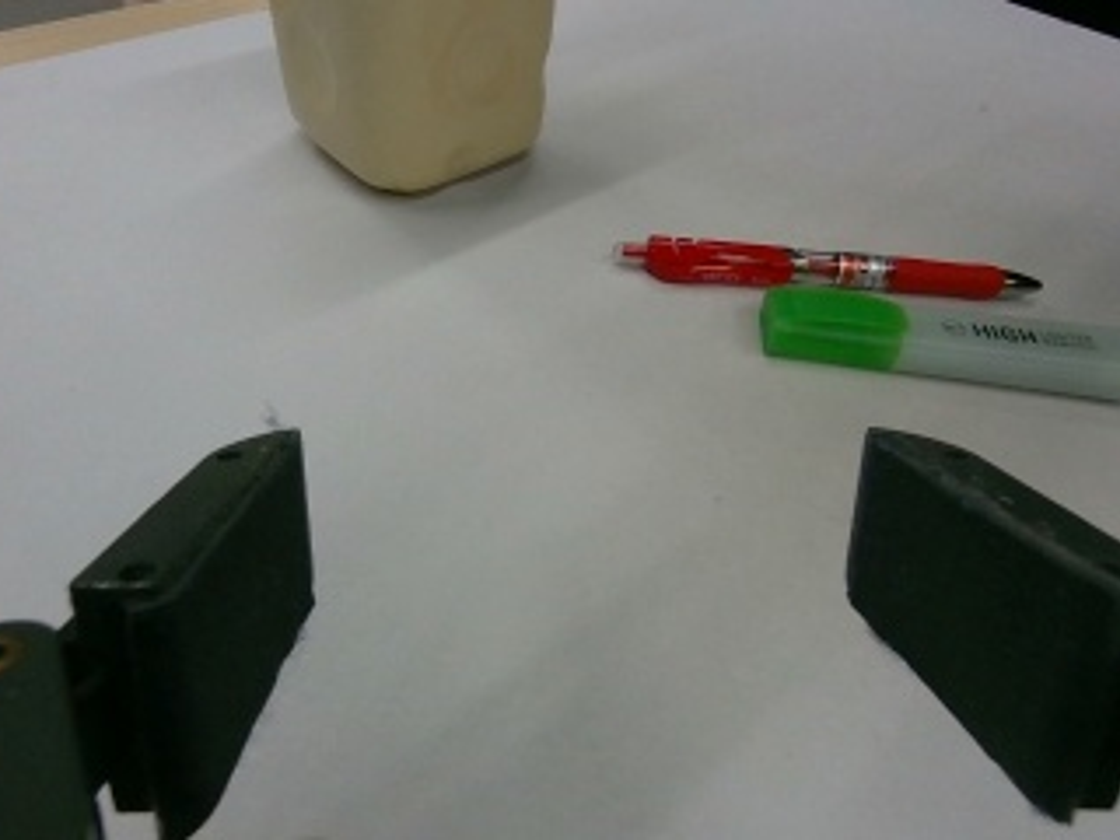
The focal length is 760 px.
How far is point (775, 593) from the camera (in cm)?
18.5
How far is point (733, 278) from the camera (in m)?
0.263
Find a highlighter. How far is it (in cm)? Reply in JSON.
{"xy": [827, 323], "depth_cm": 23.4}
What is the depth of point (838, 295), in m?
0.243
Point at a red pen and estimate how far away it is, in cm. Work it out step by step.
Pixel: (687, 260)
Edge pixels: (617, 255), (1036, 280)
Span in pixels = sqrt((1036 - 617)**2 + (280 - 255)**2) = 420 px
Actual span ~ 14.7 cm
Depth = focal length * actual span / span in pixels = 760 * 14.7 / 420 = 26.6 cm
